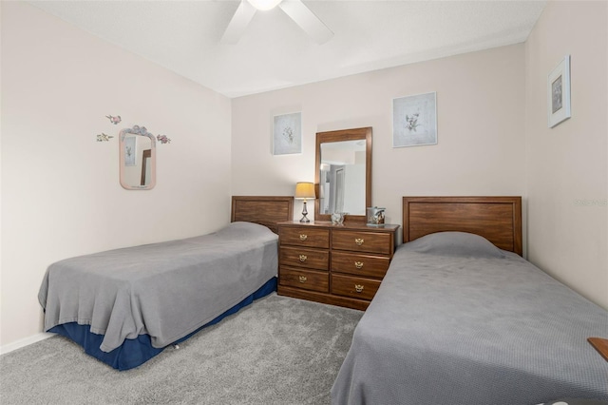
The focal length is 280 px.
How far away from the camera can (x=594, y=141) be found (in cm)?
146

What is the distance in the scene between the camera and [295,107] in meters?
3.63

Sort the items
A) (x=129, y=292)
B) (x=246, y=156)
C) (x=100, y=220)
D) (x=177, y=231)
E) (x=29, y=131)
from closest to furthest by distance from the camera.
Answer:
(x=129, y=292) < (x=29, y=131) < (x=100, y=220) < (x=177, y=231) < (x=246, y=156)

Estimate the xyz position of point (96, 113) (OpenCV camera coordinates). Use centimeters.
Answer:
(-190, -81, 254)

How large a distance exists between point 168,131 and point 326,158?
1892mm

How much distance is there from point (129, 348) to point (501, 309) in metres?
2.11

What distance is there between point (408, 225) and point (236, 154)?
2.61 m

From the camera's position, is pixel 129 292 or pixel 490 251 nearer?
pixel 129 292

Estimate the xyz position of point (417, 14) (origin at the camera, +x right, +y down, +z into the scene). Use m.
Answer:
(0.90, -1.49, 2.20)

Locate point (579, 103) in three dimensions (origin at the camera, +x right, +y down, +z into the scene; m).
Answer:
(1.58, -0.57, 1.60)

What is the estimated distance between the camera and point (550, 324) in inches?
43.1

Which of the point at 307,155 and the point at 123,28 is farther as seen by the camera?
the point at 307,155

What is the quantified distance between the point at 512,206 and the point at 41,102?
413cm

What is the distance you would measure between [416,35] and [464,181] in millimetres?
1455

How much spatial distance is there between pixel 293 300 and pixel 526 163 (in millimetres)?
2651

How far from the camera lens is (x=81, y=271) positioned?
1998 mm

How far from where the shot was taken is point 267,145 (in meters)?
3.87

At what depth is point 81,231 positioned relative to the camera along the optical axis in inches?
95.7

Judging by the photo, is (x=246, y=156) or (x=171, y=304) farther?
(x=246, y=156)

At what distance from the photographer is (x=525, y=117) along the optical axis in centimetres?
259

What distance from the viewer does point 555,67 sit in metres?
1.91

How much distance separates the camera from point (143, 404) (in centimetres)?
149

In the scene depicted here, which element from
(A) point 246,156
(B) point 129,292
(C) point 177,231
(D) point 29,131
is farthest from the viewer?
(A) point 246,156
